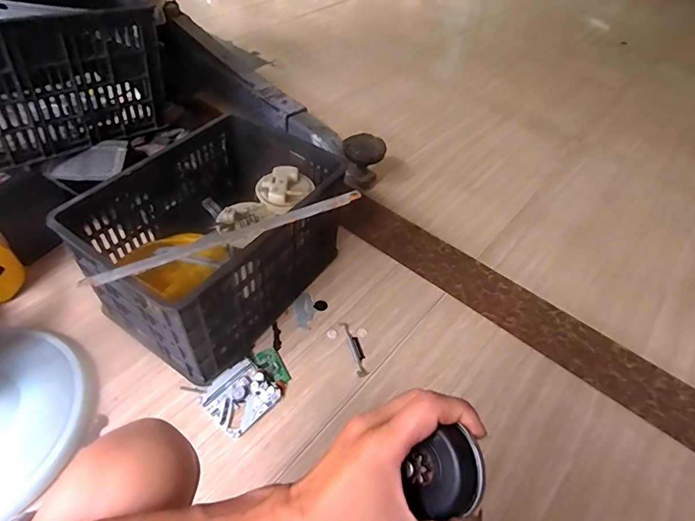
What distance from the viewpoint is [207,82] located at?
156.5cm

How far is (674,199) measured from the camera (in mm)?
1293

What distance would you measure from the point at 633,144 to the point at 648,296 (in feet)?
2.132

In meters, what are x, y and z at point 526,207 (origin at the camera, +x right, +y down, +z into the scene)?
(0.505, -0.150, 1.266)

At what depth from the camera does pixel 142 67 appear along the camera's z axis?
0.952 metres

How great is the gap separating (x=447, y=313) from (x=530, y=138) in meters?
0.819

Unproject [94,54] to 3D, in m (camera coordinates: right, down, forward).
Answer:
(-0.510, -0.415, 0.868)

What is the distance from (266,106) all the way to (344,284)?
68.0 centimetres

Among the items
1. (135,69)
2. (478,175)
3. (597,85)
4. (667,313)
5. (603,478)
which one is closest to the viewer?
(603,478)

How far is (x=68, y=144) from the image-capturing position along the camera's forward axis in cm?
92.9

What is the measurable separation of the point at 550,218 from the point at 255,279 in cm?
86.2

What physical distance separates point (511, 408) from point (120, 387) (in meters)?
0.762

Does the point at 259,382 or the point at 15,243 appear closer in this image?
the point at 259,382

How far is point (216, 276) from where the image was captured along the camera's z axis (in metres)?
0.694

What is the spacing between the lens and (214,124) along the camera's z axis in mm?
991

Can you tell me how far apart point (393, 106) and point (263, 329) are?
3.329 ft

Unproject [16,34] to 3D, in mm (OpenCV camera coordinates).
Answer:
(-579, -395, 748)

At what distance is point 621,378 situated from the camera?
0.919m

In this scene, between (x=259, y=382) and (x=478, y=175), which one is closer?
(x=259, y=382)

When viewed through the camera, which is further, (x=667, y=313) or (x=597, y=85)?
(x=597, y=85)

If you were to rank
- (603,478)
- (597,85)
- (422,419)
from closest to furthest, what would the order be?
1. (422,419)
2. (603,478)
3. (597,85)

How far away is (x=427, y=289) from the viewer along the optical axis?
3.469 ft

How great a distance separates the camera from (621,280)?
1111mm
